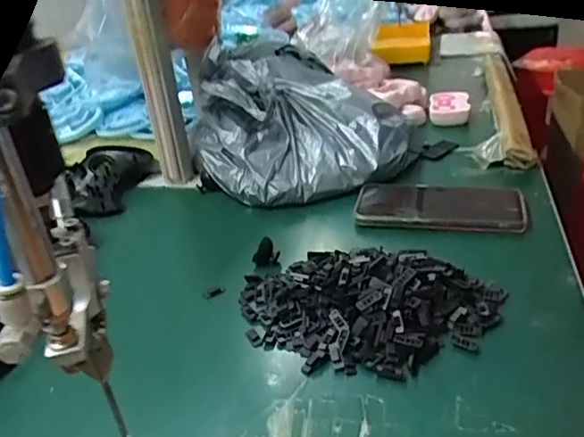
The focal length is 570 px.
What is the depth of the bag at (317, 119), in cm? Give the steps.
Edge pixels: (192, 137), (419, 137)
True size ≈ 26.8 cm
Size in pixels = 419 − 192 = 227 px
Distance = focal length × true size / size in pixels = 570 × 26.8 / 227 = 67.3 cm
